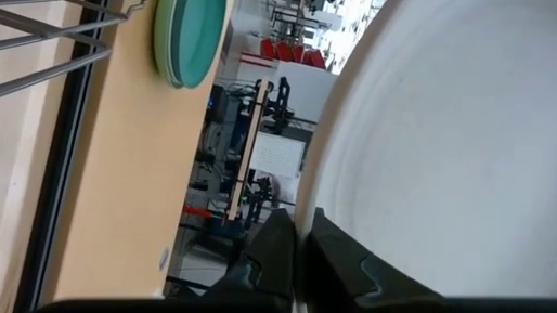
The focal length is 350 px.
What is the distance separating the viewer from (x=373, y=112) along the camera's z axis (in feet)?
0.398

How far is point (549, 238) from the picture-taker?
0.177 m

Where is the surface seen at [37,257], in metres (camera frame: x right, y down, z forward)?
(-0.292, 0.122, 0.401)

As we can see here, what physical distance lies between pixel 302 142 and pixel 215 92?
0.884m

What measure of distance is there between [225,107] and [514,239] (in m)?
3.001

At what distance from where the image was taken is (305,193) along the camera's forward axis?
9.3 centimetres

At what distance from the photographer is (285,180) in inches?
126.09

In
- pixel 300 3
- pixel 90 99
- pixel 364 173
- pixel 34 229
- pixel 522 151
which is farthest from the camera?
pixel 300 3

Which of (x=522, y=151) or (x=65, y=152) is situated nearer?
(x=522, y=151)

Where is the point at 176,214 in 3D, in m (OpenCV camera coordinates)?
(-0.339, 0.193, 1.137)

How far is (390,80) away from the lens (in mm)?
120

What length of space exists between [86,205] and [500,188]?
1.742 feet

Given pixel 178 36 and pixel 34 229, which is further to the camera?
pixel 178 36

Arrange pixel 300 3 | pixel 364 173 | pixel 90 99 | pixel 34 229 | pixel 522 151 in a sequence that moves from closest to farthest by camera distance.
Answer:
pixel 364 173, pixel 522 151, pixel 34 229, pixel 90 99, pixel 300 3

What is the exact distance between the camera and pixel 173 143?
923 mm

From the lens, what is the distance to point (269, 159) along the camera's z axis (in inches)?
122.30

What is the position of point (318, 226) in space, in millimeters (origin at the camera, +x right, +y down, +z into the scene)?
(10, 18, 89)

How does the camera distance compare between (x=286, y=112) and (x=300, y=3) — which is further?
(x=300, y=3)

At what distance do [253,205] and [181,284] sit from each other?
100.9 cm

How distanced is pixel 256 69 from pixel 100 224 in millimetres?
4349

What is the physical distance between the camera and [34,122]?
0.355m

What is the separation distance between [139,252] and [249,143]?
88.13 inches

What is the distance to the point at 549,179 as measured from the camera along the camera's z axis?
0.169 m
